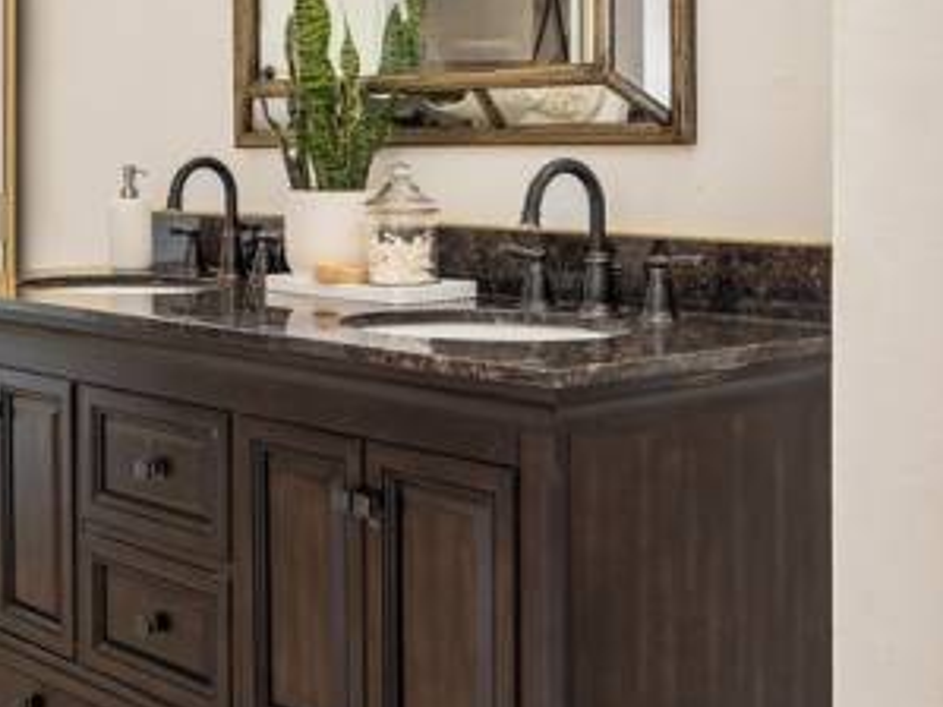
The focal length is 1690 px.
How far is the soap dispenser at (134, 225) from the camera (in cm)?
336.1
